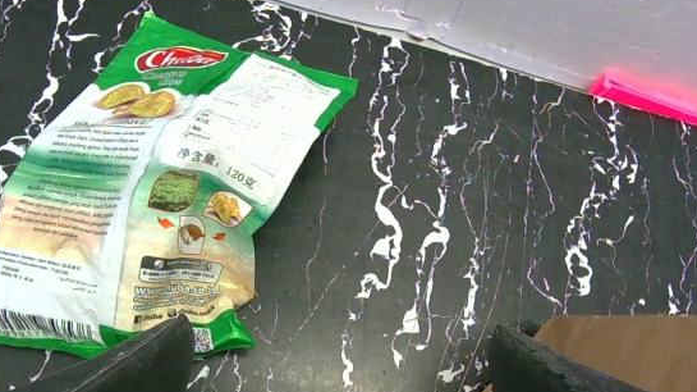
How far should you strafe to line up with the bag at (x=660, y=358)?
right: 15.0 cm
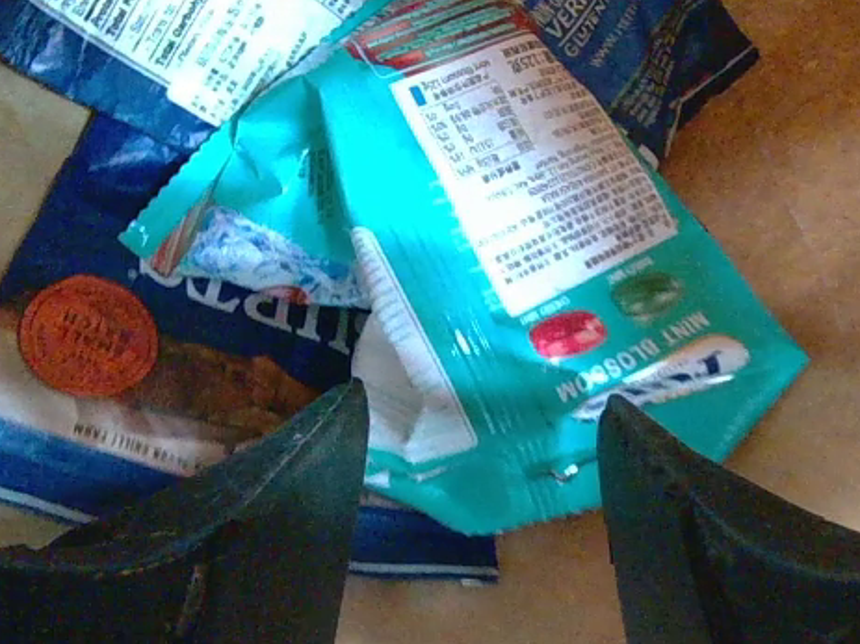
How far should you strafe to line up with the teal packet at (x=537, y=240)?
right: 1.3 cm
